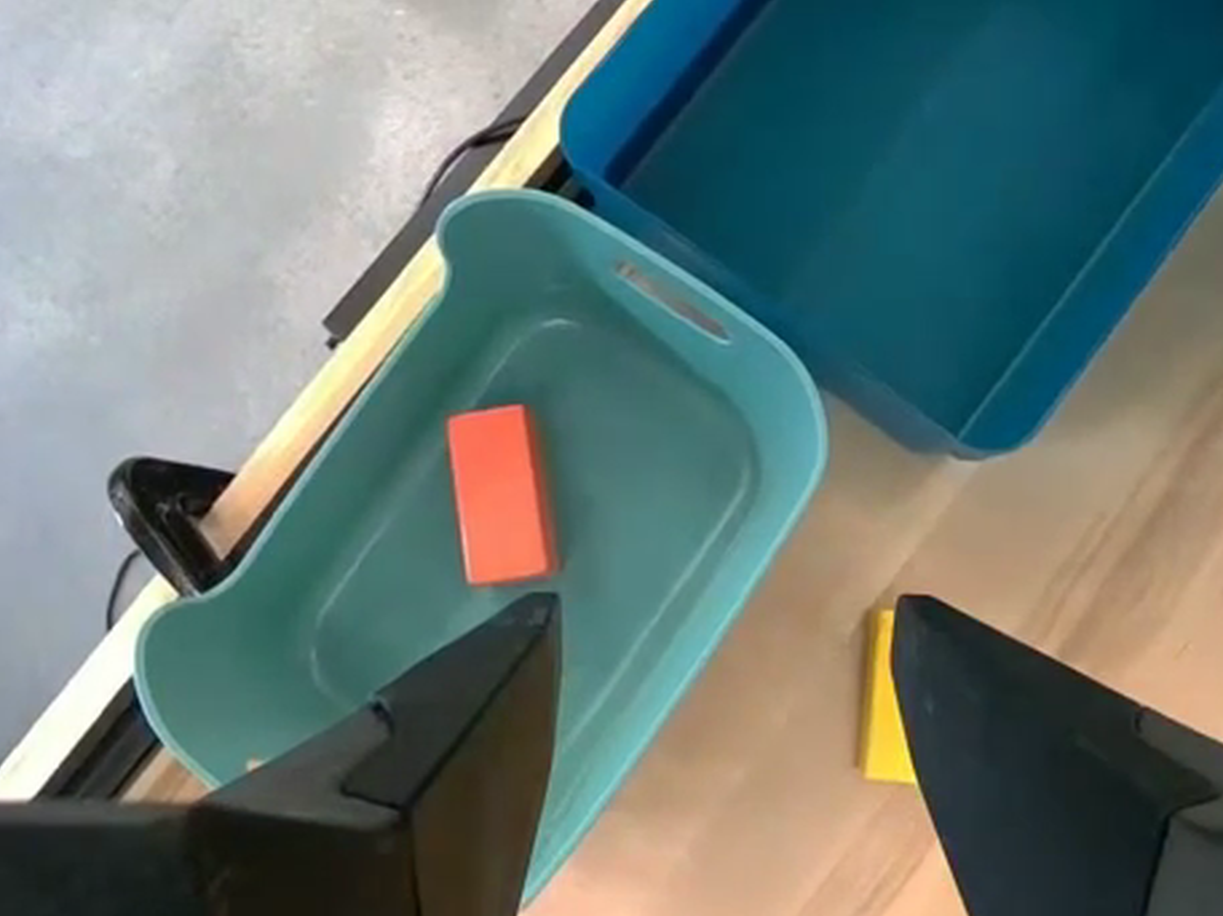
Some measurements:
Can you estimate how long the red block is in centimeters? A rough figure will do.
6 centimeters
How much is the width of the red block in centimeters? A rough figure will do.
3 centimeters
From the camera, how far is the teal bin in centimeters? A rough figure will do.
33 centimeters
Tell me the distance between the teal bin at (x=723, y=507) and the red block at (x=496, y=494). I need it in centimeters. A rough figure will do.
8 centimeters
